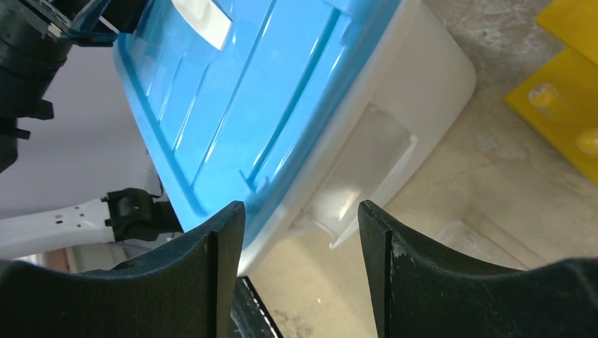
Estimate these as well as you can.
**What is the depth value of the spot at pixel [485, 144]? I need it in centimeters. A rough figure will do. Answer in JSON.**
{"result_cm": 25}

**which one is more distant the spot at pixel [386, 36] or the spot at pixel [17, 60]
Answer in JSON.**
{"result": "spot at pixel [17, 60]"}

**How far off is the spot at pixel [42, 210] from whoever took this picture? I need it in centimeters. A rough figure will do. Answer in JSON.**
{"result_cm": 74}

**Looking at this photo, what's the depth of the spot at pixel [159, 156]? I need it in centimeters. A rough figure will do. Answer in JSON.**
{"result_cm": 24}

